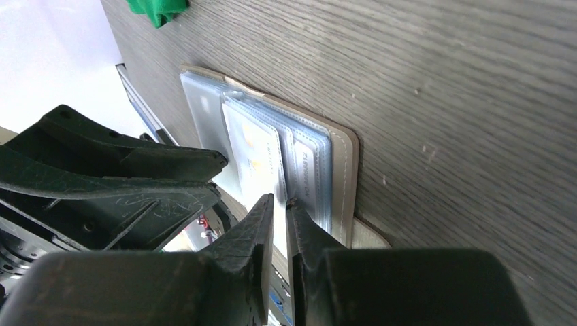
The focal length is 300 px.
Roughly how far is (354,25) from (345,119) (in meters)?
0.03

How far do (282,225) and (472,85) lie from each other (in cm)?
13.0

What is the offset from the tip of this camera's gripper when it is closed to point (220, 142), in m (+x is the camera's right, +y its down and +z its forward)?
(-0.040, -0.035, 0.050)

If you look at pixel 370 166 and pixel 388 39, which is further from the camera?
pixel 370 166

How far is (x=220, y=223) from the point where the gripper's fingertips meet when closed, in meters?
0.19

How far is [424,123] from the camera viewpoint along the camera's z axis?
0.08 m

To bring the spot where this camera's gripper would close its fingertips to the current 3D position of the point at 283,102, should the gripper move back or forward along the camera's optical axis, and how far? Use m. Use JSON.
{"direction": "back", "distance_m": 0.018}

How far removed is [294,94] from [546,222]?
0.09 metres

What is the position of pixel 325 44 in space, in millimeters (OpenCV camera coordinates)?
(14, -41, 99)

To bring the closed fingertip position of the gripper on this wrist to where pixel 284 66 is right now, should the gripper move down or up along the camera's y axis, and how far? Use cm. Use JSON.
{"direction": "up", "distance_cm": 6.0}

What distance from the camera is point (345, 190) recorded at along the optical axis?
0.12 metres

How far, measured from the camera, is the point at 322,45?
0.10 m

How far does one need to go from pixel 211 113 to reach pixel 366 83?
0.12 m

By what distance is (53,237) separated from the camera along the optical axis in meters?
0.17

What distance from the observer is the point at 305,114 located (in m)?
0.12

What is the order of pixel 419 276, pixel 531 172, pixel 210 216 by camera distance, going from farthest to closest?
pixel 210 216 → pixel 531 172 → pixel 419 276

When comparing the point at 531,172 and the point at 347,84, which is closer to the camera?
the point at 531,172

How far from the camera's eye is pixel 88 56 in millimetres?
502

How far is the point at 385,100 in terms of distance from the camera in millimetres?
89

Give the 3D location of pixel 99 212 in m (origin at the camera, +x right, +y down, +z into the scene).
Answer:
(-0.111, 0.028, 0.174)

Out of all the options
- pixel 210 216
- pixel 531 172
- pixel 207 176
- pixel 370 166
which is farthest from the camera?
pixel 210 216

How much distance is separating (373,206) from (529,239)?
0.165ft

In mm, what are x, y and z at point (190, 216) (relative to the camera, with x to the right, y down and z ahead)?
(-59, 31, 181)

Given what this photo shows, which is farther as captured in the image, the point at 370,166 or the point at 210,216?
the point at 210,216

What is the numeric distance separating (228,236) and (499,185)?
0.245 feet

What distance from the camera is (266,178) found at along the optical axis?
161mm

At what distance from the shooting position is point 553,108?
57 millimetres
